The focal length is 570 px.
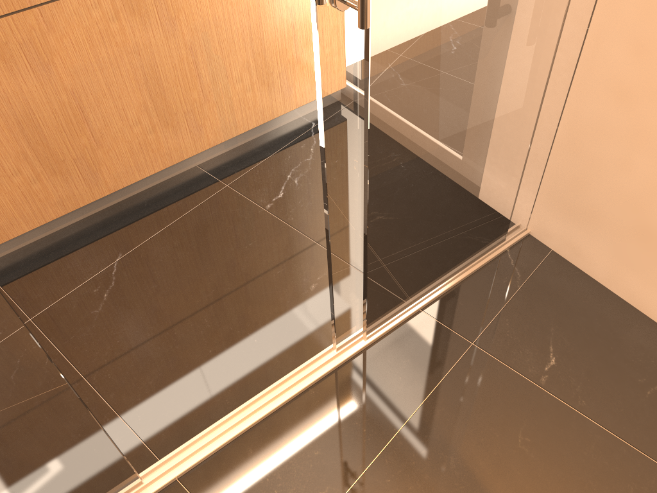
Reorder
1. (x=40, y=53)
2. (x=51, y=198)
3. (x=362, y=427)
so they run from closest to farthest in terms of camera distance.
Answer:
1. (x=362, y=427)
2. (x=40, y=53)
3. (x=51, y=198)

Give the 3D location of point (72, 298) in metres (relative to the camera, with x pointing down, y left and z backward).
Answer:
(0.21, 1.01, -2.24)

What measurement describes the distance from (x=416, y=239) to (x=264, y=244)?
0.80 m

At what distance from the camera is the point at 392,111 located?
1.38 metres

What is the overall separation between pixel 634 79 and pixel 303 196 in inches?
54.7

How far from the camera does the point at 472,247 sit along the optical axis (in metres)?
2.13

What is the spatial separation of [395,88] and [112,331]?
1.43 metres

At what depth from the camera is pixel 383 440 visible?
1801mm

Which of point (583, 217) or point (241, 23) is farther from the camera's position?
point (241, 23)

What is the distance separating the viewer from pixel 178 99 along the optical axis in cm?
244

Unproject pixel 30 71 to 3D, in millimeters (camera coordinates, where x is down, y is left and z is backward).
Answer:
(-616, 1050, -2005)

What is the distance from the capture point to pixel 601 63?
5.75 feet

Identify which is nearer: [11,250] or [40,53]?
[40,53]

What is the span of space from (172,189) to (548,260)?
1687mm

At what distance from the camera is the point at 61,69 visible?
6.77ft

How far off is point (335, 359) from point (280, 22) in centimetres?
151

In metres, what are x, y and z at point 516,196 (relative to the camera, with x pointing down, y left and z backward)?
(-0.19, -0.69, -2.10)

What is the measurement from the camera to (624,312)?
2.09 metres

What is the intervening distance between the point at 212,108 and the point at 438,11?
59.5 inches

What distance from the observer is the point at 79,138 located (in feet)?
7.43

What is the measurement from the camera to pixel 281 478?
1735mm

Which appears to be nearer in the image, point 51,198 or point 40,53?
point 40,53

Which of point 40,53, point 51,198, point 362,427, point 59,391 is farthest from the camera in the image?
point 51,198
